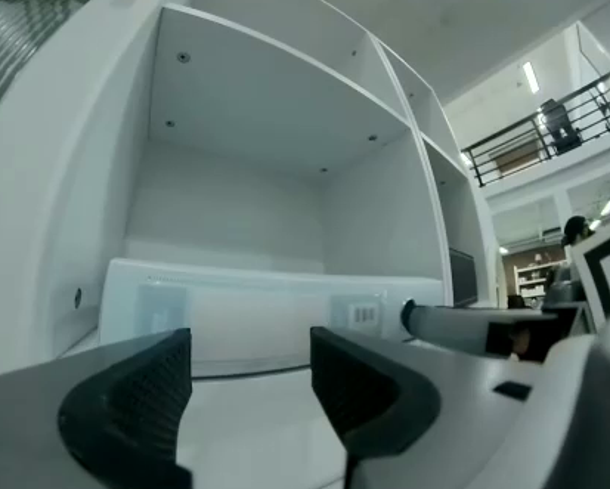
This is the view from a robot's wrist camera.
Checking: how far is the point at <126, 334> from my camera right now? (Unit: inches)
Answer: 3.3 in
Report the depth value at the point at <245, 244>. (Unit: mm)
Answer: 397 mm
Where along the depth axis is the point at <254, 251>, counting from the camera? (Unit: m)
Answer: 0.405 m
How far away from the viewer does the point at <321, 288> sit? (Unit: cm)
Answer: 13.3 cm
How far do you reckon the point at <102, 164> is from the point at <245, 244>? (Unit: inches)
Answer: 11.4 in
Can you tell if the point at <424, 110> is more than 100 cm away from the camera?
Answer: no
